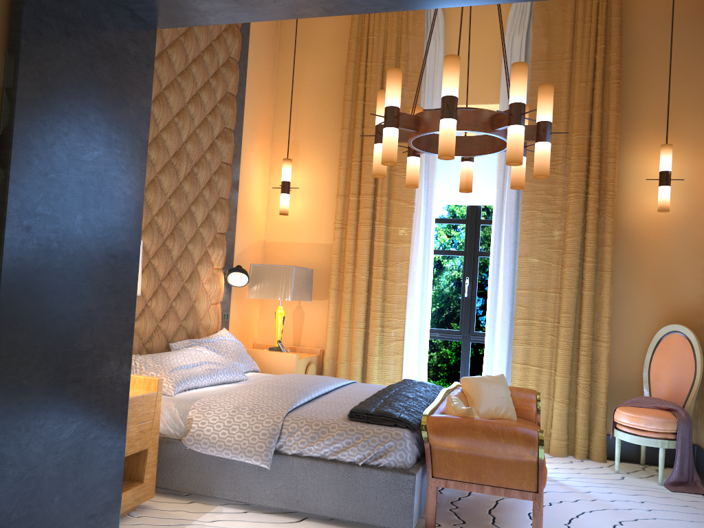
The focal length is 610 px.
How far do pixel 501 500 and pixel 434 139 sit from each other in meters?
2.29

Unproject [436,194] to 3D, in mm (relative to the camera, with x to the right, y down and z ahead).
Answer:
(761, -740, 5508)

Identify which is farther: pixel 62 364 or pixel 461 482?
pixel 461 482

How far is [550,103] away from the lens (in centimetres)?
347

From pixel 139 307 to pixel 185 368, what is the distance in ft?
1.70

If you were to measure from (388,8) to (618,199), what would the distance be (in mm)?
3865

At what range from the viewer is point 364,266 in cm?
550

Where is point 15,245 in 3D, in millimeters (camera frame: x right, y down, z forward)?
(-903, -85, 1636)

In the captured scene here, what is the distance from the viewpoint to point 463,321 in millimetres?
5672

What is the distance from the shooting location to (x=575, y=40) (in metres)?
5.14

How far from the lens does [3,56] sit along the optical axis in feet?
5.30

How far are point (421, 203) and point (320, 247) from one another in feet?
3.57

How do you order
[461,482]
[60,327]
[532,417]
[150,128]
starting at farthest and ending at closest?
[532,417] > [150,128] > [461,482] > [60,327]

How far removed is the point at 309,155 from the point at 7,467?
183 inches

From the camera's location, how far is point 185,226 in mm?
4516

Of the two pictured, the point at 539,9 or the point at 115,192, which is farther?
the point at 539,9

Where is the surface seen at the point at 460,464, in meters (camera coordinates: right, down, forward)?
(0.56, 0.97, 3.14)

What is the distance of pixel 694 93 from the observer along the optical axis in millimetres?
5003

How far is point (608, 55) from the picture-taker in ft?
16.6

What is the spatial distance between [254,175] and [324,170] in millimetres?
673

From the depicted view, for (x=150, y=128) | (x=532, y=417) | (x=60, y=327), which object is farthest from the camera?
(x=532, y=417)

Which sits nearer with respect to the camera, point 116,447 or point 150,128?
point 116,447

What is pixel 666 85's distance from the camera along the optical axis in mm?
5066
